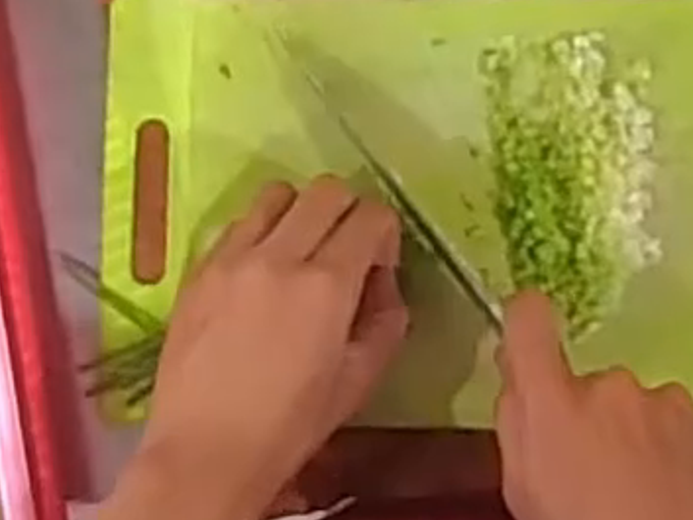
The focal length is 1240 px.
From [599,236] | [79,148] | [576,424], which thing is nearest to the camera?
[576,424]

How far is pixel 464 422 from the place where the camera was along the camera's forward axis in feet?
1.88

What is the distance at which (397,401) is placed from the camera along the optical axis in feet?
1.90

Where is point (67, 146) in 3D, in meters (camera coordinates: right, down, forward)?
(-0.145, -0.059, 0.637)

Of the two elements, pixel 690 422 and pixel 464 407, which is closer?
pixel 690 422

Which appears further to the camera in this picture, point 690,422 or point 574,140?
point 574,140

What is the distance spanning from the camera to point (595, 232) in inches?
22.34

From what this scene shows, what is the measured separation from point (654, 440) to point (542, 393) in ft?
0.14

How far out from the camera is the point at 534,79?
1.904ft

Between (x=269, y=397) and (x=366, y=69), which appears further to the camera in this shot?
(x=366, y=69)

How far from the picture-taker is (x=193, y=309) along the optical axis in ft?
1.62

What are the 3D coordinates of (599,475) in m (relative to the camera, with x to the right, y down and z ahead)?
(0.090, 0.077, 0.460)

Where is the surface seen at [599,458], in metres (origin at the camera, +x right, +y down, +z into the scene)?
(0.091, 0.071, 0.463)

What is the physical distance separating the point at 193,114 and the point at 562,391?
0.730ft

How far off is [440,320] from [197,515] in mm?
165

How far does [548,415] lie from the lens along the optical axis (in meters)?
0.48

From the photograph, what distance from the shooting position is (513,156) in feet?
1.89

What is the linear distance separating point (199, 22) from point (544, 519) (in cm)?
27.9

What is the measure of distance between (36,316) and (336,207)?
0.15 meters

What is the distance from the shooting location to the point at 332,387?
0.49 metres

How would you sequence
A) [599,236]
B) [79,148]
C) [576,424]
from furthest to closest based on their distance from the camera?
[79,148], [599,236], [576,424]

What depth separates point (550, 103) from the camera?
1.896 ft

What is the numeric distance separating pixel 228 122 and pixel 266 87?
25 mm
